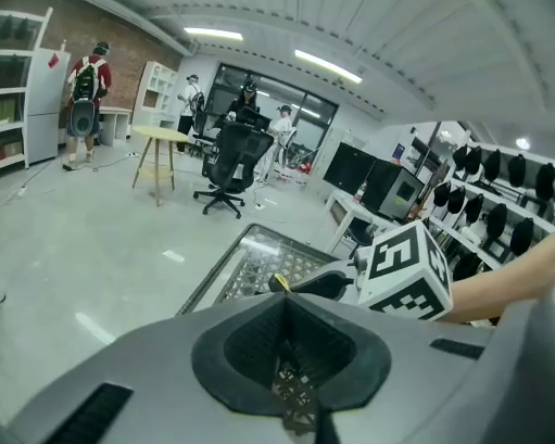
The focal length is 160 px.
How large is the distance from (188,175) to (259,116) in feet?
5.539

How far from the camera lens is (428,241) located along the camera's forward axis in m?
0.118

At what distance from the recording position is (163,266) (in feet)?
3.281

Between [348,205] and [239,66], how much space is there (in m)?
4.777

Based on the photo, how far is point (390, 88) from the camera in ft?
6.997

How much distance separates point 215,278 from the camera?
38.8cm

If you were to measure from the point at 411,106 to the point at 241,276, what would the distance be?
4076mm

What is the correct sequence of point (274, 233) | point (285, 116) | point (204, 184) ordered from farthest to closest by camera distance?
point (285, 116) > point (204, 184) > point (274, 233)

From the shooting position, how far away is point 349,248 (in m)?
2.290

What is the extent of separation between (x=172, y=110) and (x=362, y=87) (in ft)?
16.110

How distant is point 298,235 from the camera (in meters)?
2.071

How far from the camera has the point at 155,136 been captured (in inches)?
44.86

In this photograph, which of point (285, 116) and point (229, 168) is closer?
point (229, 168)

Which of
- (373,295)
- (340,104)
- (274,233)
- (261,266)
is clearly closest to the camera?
(373,295)

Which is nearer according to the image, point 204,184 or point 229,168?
point 229,168

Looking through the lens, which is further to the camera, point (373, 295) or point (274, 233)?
point (274, 233)

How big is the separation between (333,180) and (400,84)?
2.203 metres

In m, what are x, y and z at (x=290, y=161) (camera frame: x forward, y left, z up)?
(4.296, -0.355, 1.670)

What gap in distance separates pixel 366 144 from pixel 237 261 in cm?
472.0

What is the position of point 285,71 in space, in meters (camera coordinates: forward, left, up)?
(3.227, -0.177, 3.835)

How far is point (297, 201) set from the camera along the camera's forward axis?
3.156m

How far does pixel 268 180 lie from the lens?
3653 millimetres

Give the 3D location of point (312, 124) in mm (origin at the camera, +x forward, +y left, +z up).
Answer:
(3943, -934, 2639)
